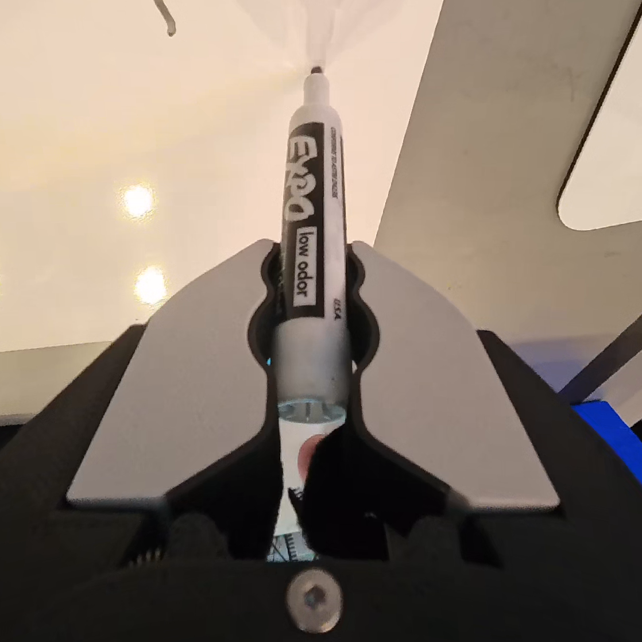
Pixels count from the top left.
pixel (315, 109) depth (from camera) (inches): 5
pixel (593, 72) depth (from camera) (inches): 7
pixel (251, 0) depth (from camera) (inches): 5
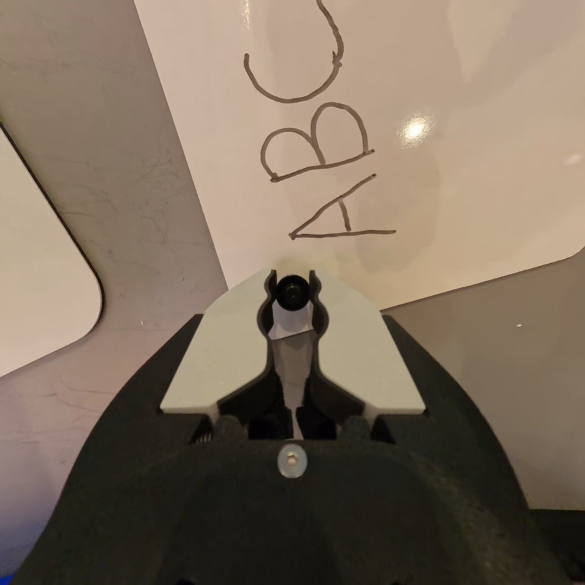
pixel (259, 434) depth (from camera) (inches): 6
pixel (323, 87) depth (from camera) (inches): 5
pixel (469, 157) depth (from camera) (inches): 6
